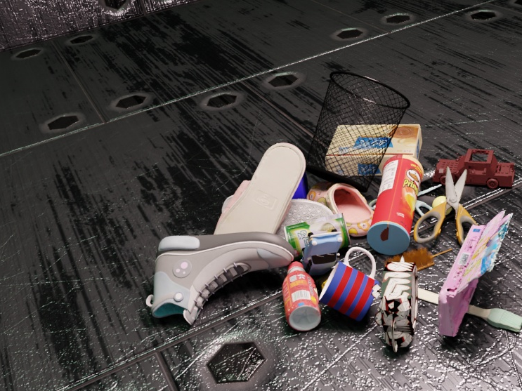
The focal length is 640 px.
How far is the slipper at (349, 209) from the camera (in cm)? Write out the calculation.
Opposite edges: (312, 186), (366, 234)
Real size across the line of sight ≈ 14.9 cm
Size in pixels = √((366 - 312)² + (234 - 186)²) = 72 px
Depth = focal length × real size / size in pixels = 640 × 14.9 / 72 = 132.4 cm
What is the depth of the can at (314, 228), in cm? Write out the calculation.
Opposite edges: (285, 239), (345, 223)
Real size across the line of sight ≈ 11.9 cm
Size in pixels = √((345 - 285)² + (239 - 223)²) = 62 px
Depth = focal length × real size / size in pixels = 640 × 11.9 / 62 = 122.8 cm
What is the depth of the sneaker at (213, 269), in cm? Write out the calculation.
Opposite edges: (155, 265), (294, 259)
Real size across the line of sight ≈ 24.7 cm
Size in pixels = √((294 - 155)² + (265 - 259)²) = 139 px
Depth = focal length × real size / size in pixels = 640 × 24.7 / 139 = 113.7 cm
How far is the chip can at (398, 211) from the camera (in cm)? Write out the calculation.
Opposite edges: (405, 154), (385, 255)
Real size across the line of sight ≈ 20.5 cm
Size in pixels = √((405 - 385)² + (255 - 154)²) = 103 px
Depth = focal length × real size / size in pixels = 640 × 20.5 / 103 = 127.4 cm
